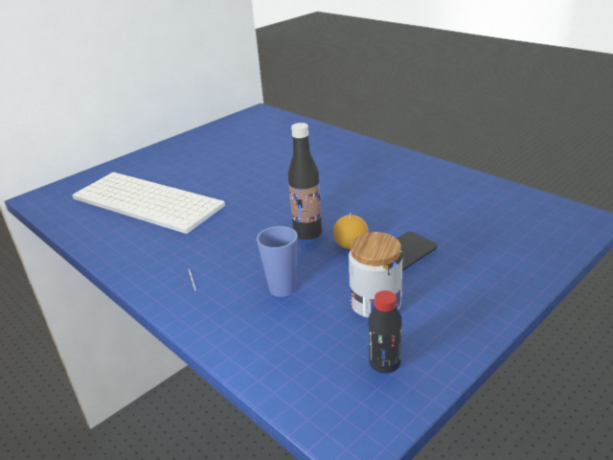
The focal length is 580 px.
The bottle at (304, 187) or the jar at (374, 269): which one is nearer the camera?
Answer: That's the jar.
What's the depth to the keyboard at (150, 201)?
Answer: It's roughly 1.3 m from the lens.
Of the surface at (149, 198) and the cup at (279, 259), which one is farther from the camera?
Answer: The surface at (149, 198) is deeper.
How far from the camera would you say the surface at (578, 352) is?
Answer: Estimated at 2.0 m.
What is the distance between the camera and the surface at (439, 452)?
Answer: It's roughly 1.7 m from the lens.
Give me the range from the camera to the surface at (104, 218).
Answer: Estimated at 1.3 m.
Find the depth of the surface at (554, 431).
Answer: The surface at (554, 431) sits about 1.7 m away.
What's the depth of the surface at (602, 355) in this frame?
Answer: Looks like 1.9 m.
